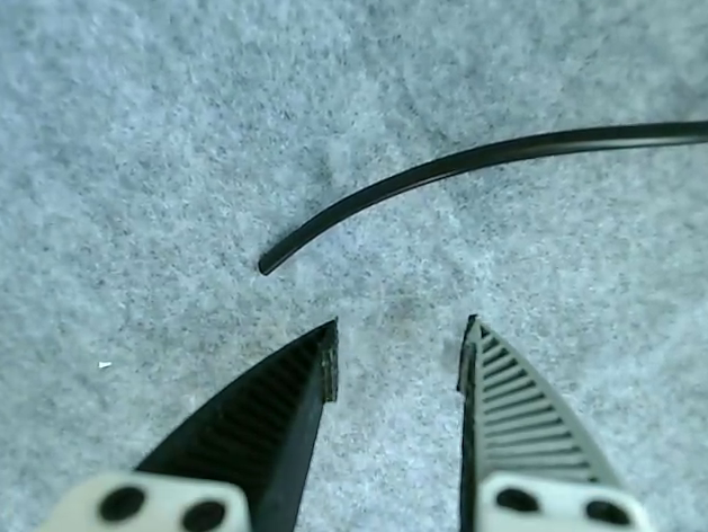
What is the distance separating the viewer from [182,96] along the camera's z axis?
0.118 meters

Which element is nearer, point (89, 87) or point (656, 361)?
point (89, 87)

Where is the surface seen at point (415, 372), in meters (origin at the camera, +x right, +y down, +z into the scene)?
(0.018, 0.031, 0.147)

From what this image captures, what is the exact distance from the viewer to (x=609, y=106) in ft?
0.384

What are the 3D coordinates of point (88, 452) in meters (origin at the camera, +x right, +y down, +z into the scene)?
(-0.084, 0.059, 0.161)

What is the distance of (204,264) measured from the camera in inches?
5.31

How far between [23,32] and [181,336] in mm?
82

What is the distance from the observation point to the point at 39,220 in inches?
5.14

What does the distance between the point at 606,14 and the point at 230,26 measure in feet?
0.266

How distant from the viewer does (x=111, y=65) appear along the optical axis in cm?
11.6

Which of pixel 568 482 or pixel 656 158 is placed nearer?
pixel 568 482

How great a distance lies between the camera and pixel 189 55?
0.115 m

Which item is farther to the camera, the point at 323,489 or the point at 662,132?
the point at 323,489

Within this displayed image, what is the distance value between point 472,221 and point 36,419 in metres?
0.142

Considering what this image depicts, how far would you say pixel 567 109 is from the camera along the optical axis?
0.385 ft

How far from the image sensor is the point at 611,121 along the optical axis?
0.118 m

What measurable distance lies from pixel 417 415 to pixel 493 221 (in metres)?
0.063

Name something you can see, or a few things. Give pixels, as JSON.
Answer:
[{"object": "black cord", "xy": [468, 160]}]
